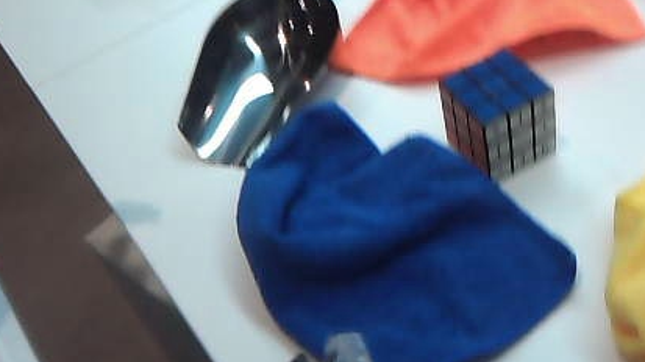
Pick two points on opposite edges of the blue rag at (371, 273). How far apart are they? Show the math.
Real size ≈ 15.2 cm
Edge pixels: (305, 349), (469, 162)
Apparent size = sqrt((469 - 305)^2 + (349 - 162)^2) = 249 px
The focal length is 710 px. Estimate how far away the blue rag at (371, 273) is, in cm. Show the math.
Depth = focal length * real size / apparent size = 710 * 15.2 / 249 = 43.3 cm
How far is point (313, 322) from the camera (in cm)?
42.2
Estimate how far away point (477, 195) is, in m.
0.45
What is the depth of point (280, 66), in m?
0.58
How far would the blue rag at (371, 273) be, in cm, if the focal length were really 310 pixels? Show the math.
Depth = focal length * real size / apparent size = 310 * 15.2 / 249 = 18.9 cm
